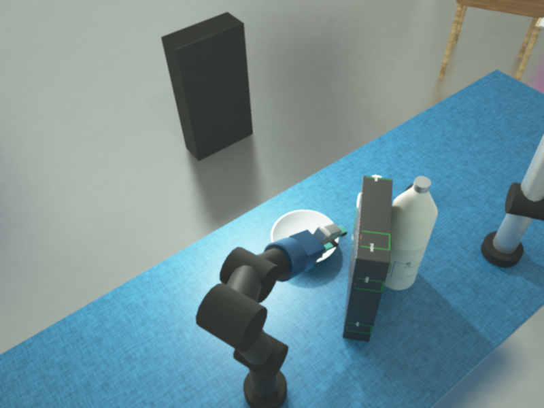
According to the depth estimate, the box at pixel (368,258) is 802 mm from the camera.
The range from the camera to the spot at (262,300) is 754 mm.
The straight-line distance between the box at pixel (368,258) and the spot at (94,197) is 1711 mm.
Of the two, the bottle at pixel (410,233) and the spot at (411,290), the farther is the spot at (411,290).
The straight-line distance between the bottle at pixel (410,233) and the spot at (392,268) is 134 mm.
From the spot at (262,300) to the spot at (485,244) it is 646 mm.
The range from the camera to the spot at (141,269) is 1934 mm.
